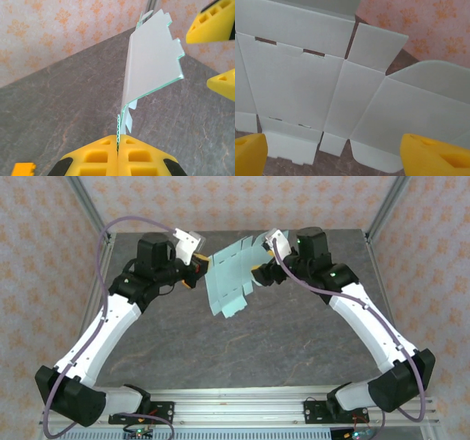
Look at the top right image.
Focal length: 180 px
[INFO] side offset the paper box @ 295,71: Left by 39mm.
